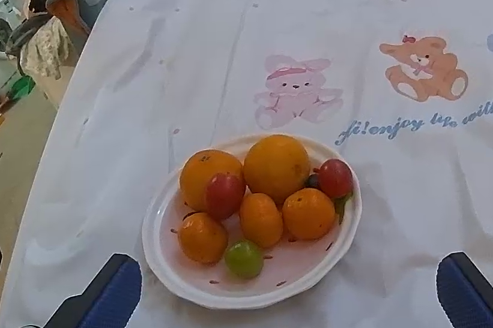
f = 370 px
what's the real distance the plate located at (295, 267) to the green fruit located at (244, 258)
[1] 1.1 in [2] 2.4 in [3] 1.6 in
[3]
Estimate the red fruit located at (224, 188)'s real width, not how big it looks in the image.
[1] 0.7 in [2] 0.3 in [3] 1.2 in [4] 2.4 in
[3]
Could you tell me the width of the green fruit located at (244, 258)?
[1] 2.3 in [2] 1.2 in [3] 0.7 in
[2]
